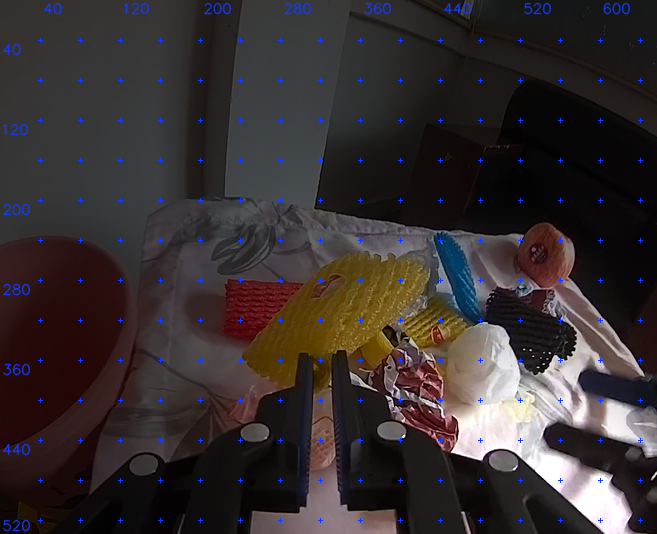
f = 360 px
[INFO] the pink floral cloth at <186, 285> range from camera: 11.4 inches
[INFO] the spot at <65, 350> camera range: 11.7 inches
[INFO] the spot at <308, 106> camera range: 29.4 inches
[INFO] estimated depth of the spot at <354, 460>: 2.9 inches
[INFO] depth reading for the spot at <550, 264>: 15.1 inches
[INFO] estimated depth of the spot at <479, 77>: 55.7 inches
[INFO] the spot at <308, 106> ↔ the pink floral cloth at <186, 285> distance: 23.4 inches
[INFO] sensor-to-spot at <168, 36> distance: 21.1 inches
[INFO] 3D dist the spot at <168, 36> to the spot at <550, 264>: 29.3 inches
